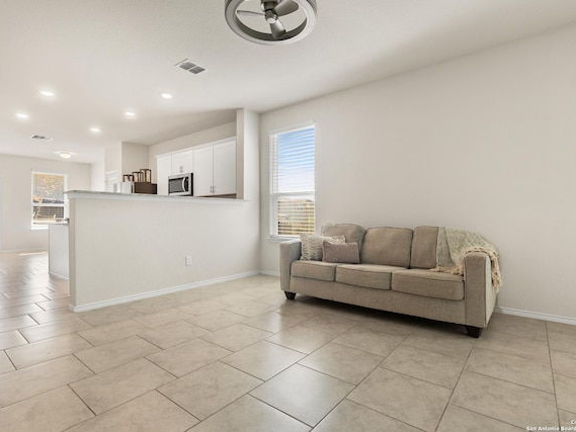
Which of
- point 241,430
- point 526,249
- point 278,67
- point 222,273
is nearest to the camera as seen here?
point 241,430

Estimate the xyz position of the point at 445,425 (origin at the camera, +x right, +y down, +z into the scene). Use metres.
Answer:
(0.73, 0.96, 1.44)

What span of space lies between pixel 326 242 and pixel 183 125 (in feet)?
12.8

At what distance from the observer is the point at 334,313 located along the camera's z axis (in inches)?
124

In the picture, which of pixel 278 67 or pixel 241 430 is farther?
pixel 278 67

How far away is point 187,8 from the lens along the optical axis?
2529mm

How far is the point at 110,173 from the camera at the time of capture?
738 cm

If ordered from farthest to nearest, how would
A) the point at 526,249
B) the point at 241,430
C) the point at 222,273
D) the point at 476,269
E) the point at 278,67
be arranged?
1. the point at 222,273
2. the point at 278,67
3. the point at 526,249
4. the point at 476,269
5. the point at 241,430

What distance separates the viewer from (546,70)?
2.87 metres

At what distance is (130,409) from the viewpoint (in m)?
1.56

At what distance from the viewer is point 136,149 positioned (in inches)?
287

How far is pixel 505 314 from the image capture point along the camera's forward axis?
3.07 metres

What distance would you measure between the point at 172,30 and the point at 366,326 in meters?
3.17

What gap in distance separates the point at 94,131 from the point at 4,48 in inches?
127

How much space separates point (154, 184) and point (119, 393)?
19.4 feet

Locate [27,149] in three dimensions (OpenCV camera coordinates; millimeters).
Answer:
(-6337, -1630, 7662)

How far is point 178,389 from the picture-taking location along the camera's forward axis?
174 cm

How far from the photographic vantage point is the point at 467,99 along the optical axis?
3271 millimetres

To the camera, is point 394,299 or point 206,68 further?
point 206,68

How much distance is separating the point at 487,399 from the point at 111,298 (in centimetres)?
342

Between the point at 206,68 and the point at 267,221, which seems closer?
the point at 206,68

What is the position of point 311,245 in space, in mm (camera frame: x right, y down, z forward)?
(272, 340, 3635)

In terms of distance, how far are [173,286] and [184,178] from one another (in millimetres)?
2634
